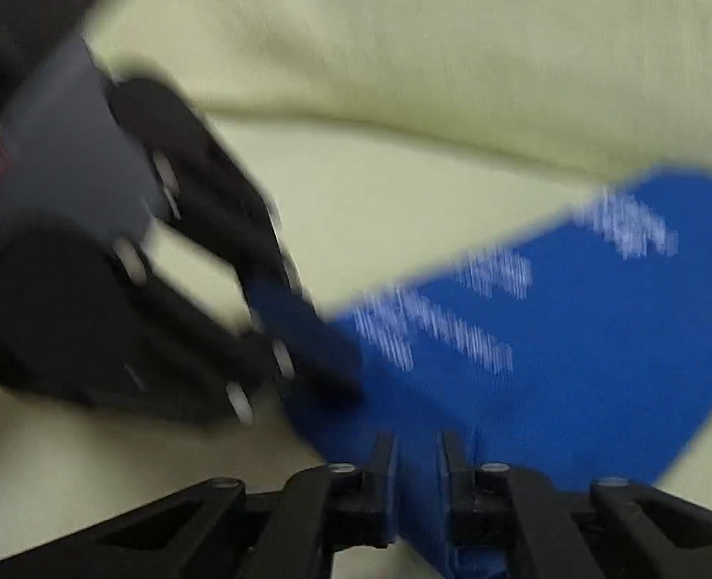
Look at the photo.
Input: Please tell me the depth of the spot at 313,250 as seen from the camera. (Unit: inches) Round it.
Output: 13 in
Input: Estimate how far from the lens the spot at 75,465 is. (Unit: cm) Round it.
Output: 20 cm
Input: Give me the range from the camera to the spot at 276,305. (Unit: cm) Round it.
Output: 20 cm
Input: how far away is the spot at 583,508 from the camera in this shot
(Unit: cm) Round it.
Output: 7 cm
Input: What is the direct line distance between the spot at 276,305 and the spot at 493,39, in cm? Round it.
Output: 41 cm
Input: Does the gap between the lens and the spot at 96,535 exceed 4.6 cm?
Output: yep
